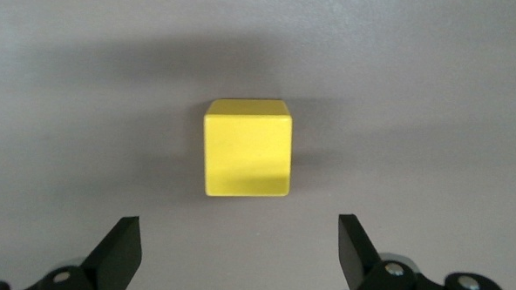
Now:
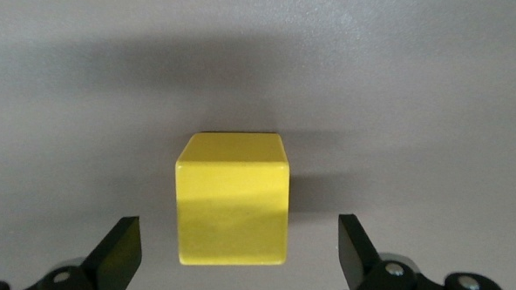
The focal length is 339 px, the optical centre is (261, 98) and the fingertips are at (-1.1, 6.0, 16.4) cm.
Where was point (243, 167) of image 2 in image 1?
[257, 118]
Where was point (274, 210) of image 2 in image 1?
[280, 152]
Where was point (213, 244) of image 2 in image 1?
[232, 179]
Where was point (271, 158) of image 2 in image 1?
[278, 113]
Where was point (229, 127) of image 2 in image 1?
[243, 94]
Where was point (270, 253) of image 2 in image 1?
[276, 187]
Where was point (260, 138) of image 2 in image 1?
[268, 102]
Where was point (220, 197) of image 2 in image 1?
[238, 141]
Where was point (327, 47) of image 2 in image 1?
[322, 30]
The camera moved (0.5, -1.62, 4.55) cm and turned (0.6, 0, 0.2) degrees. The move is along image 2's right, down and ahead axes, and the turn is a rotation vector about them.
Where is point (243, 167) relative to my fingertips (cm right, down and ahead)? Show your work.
In image 1: (257, 118)
Lens distortion: small
With the camera's turn undone = (257, 118) rotated by (-0.6, 0, -0.2) degrees = (257, 122)
Shift in y = 122 - 167 = -45 px
Pixels from centre = 122 - 98 = 24 px
Depth = (focal length * move down - pixels from centre * move ahead) / shift = (339 * (-1.62) - 24 * 4.55) / (-45) = (-549.18 - 109.2) / (-45) = -658.38 / (-45) = 14.6 cm
Right of the camera = (x - centre x) * depth / focal length = (243 - 261) * 14.6 / 339 = -0.8 cm
Down from the camera = (y - centre y) * depth / focal length = (167 - 98) * 14.6 / 339 = 3.0 cm
Offset = (right, down, depth) - fingertips = (-0.8, 3.0, 14.6) - (-1.1, 6.0, 16.4) = (0.3, -3.0, -1.8) cm
Between the fingers? no
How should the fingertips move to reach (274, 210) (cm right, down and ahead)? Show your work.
In image 1: (280, 152)
Lens distortion: small
With the camera's turn undone = (280, 152) rotated by (-0.6, 0, -0.2) degrees = (280, 156)
Shift in y = 156 - 210 = -54 px
Pixels from centre = 156 - 98 = 58 px
Depth = (focal length * move down - pixels from centre * move ahead) / shift = (339 * (-1.62) - 58 * 4.55) / (-54) = (-549.18 - 263.9) / (-54) = -813.08 / (-54) = 15.1 cm
Right of the camera = (x - centre x) * depth / focal length = (274 - 261) * 15.1 / 339 = 0.6 cm
Down from the camera = (y - centre y) * depth / focal length = (210 - 98) * 15.1 / 339 = 5.0 cm
Offset = (right, down, depth) - fingertips = (0.6, 5.0, 15.1) - (-1.1, 6.0, 16.4) = (1.7, -1.0, -1.3) cm
Between the fingers? maybe
